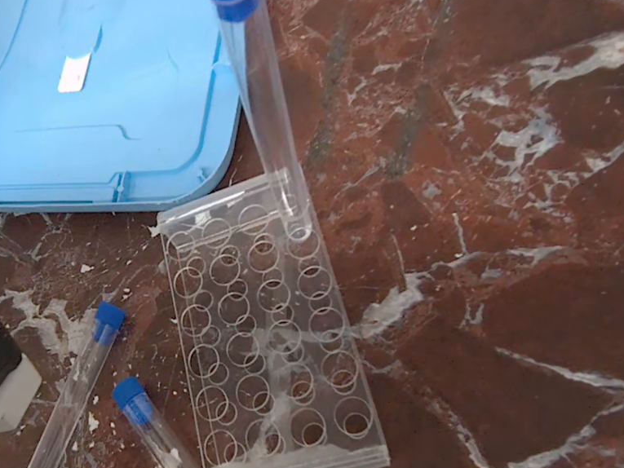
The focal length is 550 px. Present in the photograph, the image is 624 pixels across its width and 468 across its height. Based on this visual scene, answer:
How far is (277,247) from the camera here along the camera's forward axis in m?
0.30

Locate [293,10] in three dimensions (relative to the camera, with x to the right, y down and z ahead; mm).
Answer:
(-16, -126, 360)

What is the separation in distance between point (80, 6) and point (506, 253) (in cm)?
31.2

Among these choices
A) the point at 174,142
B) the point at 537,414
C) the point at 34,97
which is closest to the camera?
the point at 537,414

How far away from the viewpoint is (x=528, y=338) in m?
0.27

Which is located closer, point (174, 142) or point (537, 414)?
point (537, 414)

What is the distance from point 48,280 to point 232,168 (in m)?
0.13

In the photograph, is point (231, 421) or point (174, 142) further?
point (174, 142)

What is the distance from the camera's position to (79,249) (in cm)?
31.5

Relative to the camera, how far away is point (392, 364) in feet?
0.89

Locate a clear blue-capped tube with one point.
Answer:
(64, 414)

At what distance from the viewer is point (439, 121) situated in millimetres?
318

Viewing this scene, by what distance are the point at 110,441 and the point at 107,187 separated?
142 millimetres

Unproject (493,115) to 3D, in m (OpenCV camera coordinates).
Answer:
(0.083, -0.052, 0.316)

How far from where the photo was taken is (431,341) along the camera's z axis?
0.901 feet

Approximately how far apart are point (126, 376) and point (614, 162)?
24.9 cm

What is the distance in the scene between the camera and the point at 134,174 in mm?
325

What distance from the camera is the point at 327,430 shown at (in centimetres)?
26.0

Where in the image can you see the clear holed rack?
(267, 351)
